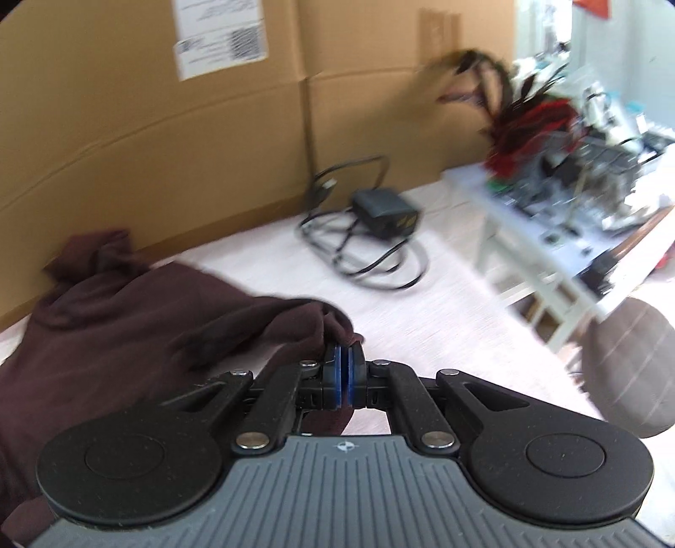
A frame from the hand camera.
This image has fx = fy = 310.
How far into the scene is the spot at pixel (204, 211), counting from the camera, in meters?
0.331 m
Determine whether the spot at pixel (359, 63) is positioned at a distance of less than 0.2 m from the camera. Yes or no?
no
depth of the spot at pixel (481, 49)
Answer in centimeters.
30.0 cm
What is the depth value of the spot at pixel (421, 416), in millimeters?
67 mm
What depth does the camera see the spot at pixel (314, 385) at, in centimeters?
9.7 cm
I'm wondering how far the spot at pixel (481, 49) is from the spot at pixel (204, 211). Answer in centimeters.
40.5 cm
